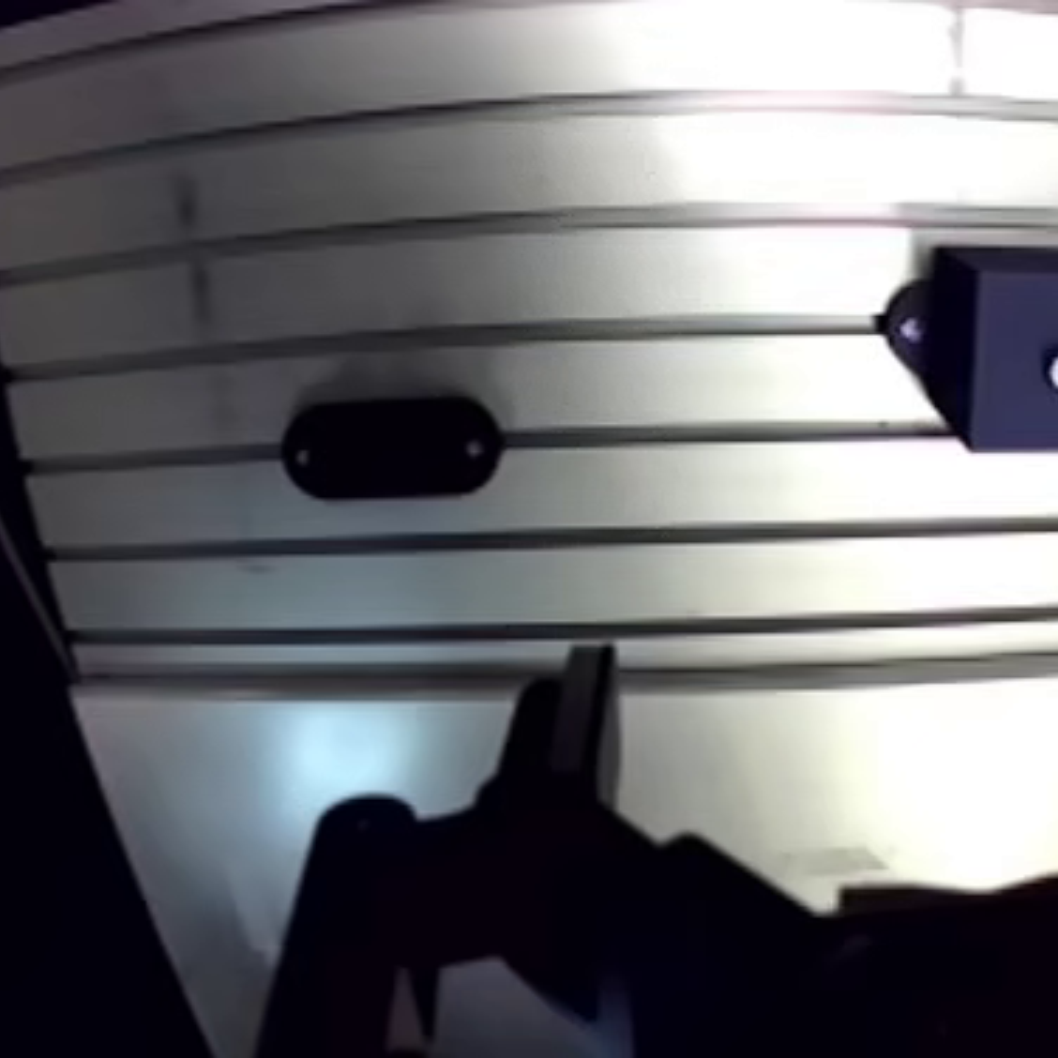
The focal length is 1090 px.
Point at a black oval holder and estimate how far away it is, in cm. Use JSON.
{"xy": [389, 445], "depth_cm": 47.1}
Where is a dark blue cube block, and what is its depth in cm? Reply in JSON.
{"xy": [1042, 341], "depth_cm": 40.6}
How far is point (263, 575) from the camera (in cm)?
51.5
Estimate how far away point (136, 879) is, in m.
0.58
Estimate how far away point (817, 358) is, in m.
0.48
